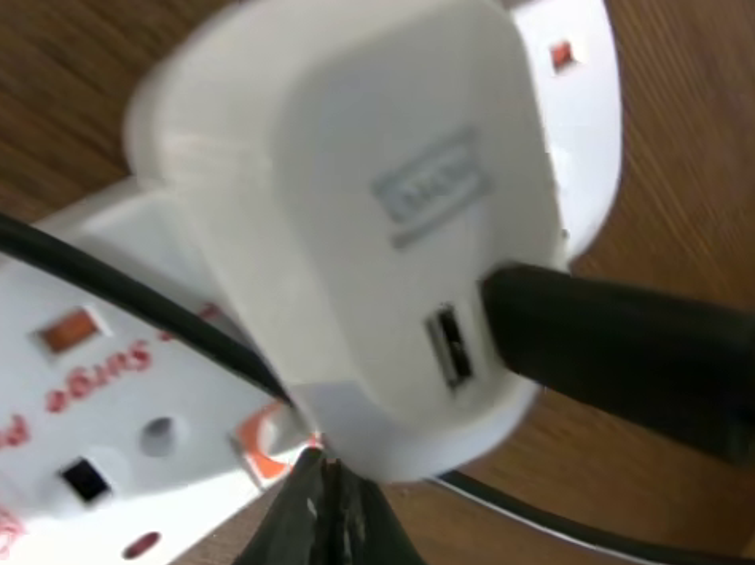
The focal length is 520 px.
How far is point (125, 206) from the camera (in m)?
0.074
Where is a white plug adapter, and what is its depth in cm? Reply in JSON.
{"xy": [335, 126], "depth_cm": 5.0}
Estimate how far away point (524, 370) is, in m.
0.066
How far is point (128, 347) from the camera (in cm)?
7.9
